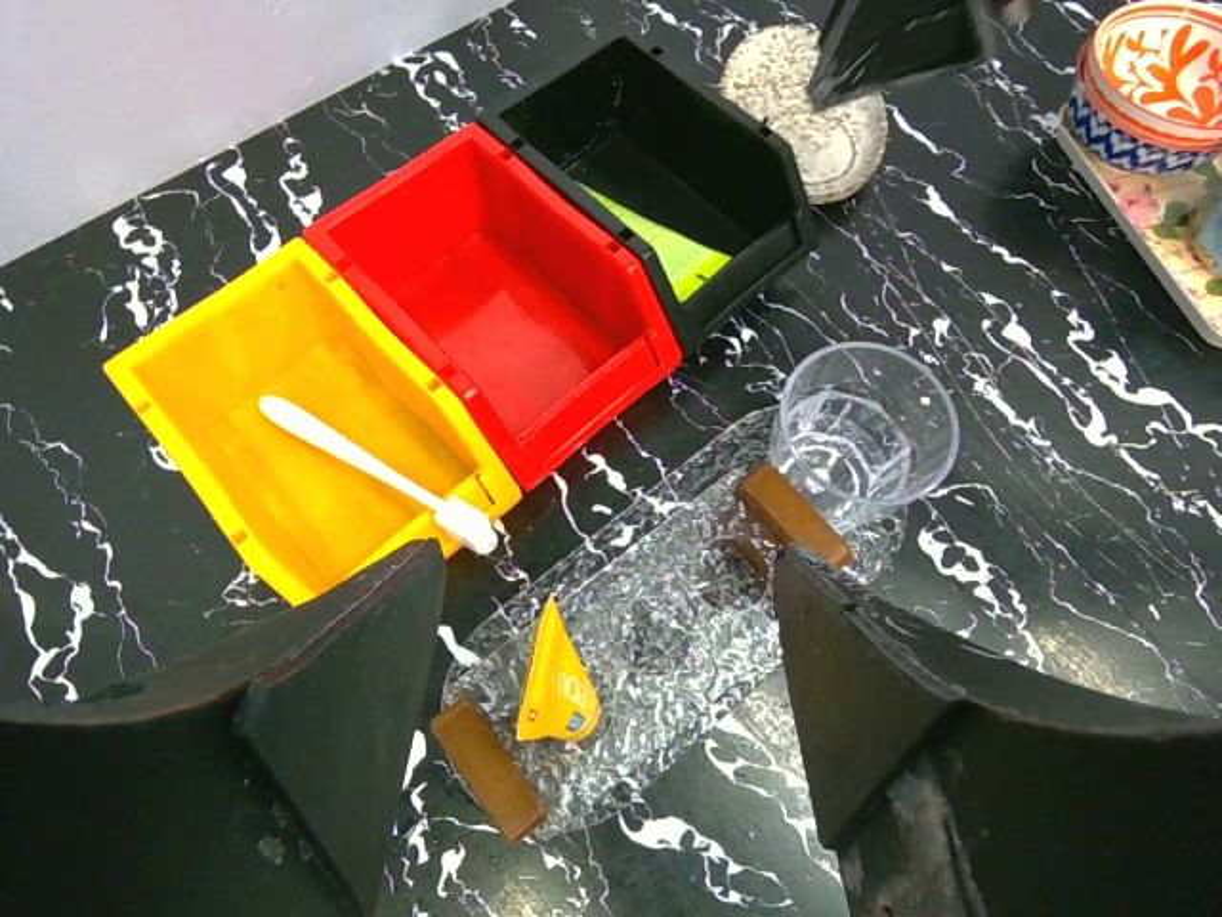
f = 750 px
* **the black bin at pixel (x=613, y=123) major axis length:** 7.1 in.
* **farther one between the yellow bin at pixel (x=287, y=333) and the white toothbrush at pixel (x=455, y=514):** The yellow bin.
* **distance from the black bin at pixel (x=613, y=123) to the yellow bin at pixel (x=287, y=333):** 10.4 in.
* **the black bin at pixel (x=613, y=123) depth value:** 20.4 in.
